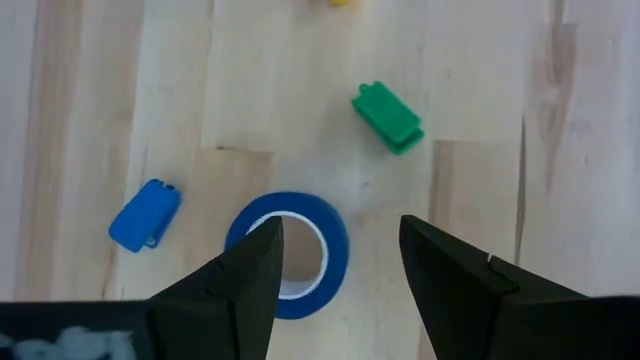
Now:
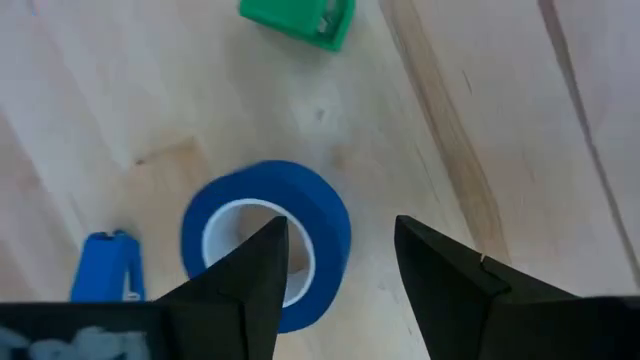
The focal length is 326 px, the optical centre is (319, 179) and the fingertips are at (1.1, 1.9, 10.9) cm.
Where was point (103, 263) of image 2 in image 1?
[151, 206]
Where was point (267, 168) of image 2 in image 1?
[317, 202]
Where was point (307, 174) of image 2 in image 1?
[340, 218]
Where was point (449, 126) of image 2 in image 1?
[442, 218]
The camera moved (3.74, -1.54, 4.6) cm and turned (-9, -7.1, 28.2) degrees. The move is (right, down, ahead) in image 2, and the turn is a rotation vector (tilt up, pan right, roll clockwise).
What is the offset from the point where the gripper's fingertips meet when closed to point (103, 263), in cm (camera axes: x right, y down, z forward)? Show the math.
In image 1: (151, 206)
Lens distortion: small
Corrected for the turn = (151, 206) rotated by (9, 7.1, -28.2) degrees = (218, 218)
Disparity in x = 218 - 103 = 115 px
Pixels from centre = 218 - 319 = -101 px
Depth = (focal length * move right - pixels from centre * move ahead) / disparity = (326 * 3.74 - (-101) * 4.6) / 115 = (1219.24 - (-464.6)) / 115 = 1683.84 / 115 = 14.6 cm
Right of the camera = (x - centre x) * depth / focal length = (103 - 319) * 14.6 / 326 = -9.7 cm
Down from the camera = (y - centre y) * depth / focal length = (263 - 179) * 14.6 / 326 = 3.8 cm
Offset = (right, down, depth) - fingertips = (-9.7, 3.8, 14.6) - (1.1, 1.9, 10.9) = (-10.8, 1.9, 3.7) cm
If I closed now, would that point be between the fingertips? no
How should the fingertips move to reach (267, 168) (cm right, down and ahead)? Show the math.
In image 1: (317, 202)
Lens distortion: small
Corrected for the turn = (317, 202) rotated by (9, 7.1, -28.2) degrees = (355, 141)
Disparity in x = 355 - 267 = 88 px
Pixels from centre = 355 - 319 = 36 px
Depth = (focal length * move right - pixels from centre * move ahead) / disparity = (326 * 3.74 - 36 * 4.6) / 88 = (1219.24 - 165.6) / 88 = 1053.64 / 88 = 12.0 cm
Right of the camera = (x - centre x) * depth / focal length = (267 - 319) * 12.0 / 326 = -1.9 cm
Down from the camera = (y - centre y) * depth / focal length = (168 - 179) * 12.0 / 326 = -0.4 cm
Offset = (right, down, depth) - fingertips = (-1.9, -0.4, 12.0) - (1.1, 1.9, 10.9) = (-3.0, -2.3, 1.1) cm
If I closed now, would that point be between the fingertips? no
